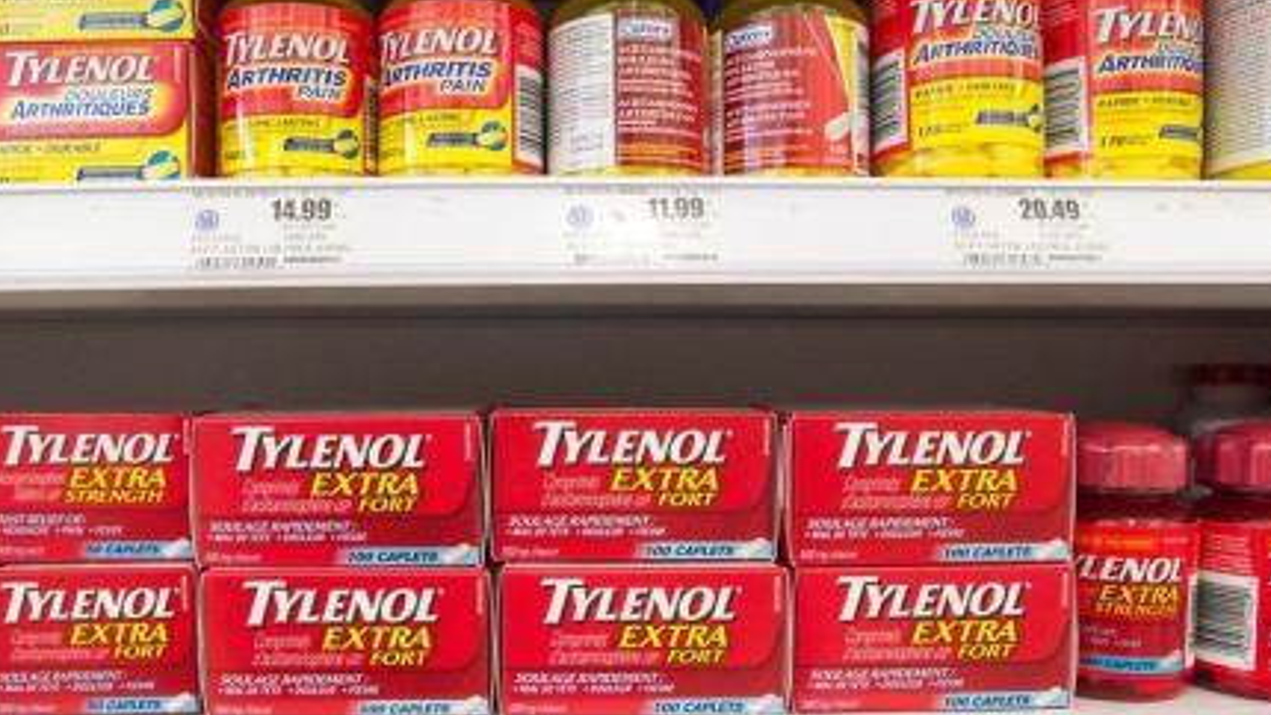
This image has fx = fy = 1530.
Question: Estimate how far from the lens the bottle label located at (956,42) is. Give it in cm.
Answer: 57.9 cm

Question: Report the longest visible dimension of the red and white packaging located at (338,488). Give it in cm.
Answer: 11.2 cm

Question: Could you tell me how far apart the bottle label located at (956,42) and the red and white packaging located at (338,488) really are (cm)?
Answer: 29.1 cm

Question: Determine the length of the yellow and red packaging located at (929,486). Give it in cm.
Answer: 11.3 cm

